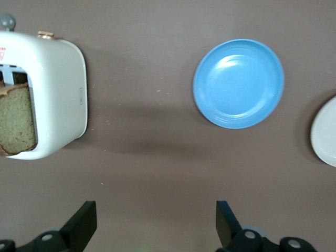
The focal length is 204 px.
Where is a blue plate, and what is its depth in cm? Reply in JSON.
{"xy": [239, 83], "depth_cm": 46.7}
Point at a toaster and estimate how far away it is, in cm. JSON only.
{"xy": [57, 100], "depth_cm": 36.9}
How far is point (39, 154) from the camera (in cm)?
37.3
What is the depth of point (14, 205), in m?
0.602
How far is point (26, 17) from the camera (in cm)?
45.5
